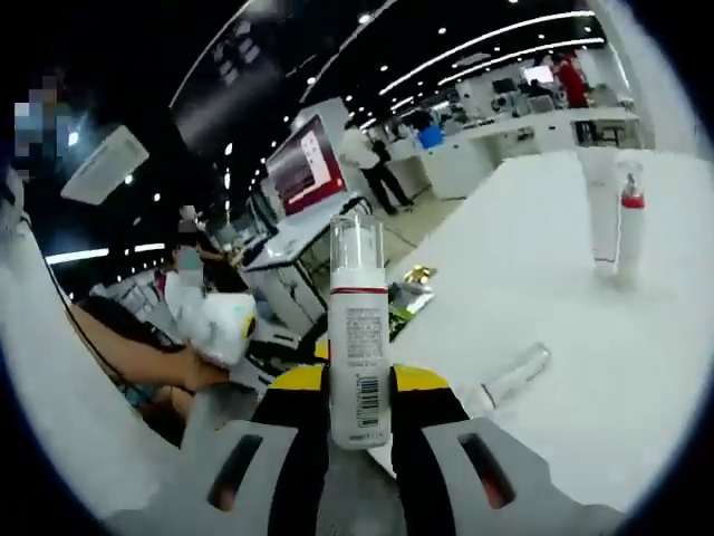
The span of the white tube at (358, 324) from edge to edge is 2.7 centimetres.
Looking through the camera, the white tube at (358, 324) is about 10.5 centimetres away.
